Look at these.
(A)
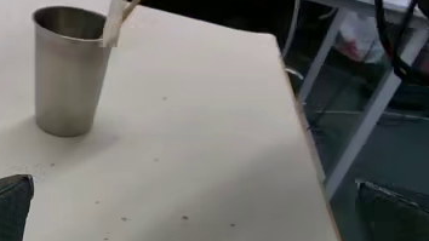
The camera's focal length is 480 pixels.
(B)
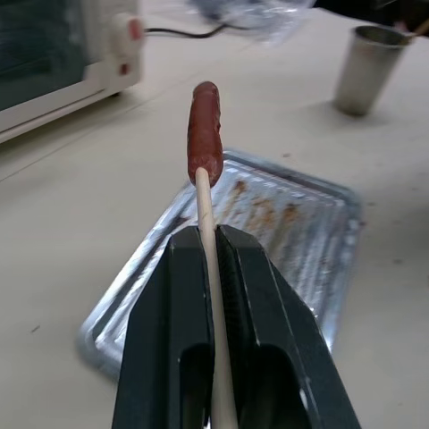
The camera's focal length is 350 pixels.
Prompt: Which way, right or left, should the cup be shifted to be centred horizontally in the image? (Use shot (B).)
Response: Left.

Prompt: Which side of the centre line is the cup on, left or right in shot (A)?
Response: Left.

